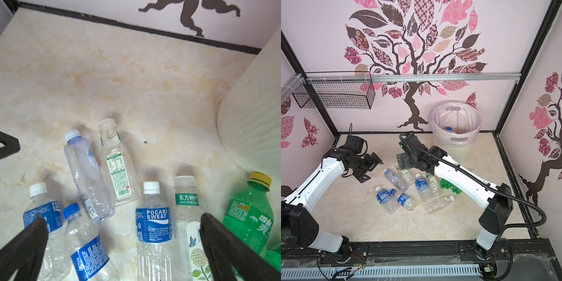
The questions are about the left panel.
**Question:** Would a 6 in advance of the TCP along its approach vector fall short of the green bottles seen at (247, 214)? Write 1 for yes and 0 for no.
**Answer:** 0

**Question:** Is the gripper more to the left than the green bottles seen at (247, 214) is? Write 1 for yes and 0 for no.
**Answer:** 1

